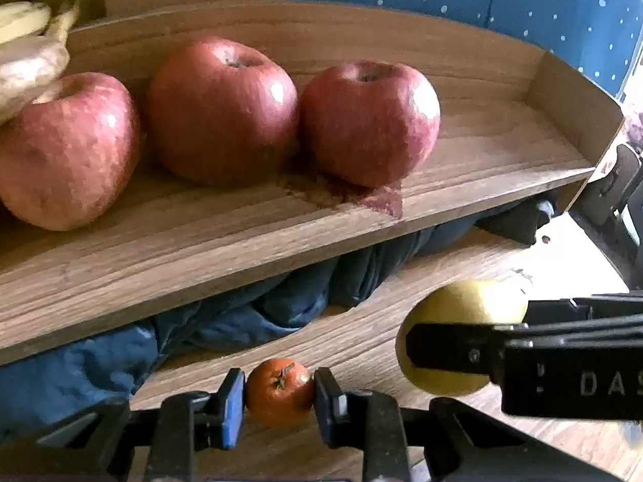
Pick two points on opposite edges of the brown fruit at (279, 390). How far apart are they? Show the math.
Real size: about 2.7 cm
Endpoints: (279, 358), (279, 427)
Size in the image = 427 - 358 = 69 px
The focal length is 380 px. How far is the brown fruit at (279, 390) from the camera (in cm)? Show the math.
Depth = focal length * real size / size in the image = 380 * 2.7 / 69 = 14.9 cm
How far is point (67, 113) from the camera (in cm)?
10.6
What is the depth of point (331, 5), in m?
0.169
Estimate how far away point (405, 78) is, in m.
0.141
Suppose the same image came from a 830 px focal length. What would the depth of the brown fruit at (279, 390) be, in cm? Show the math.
Depth = focal length * real size / size in the image = 830 * 2.7 / 69 = 32.5 cm
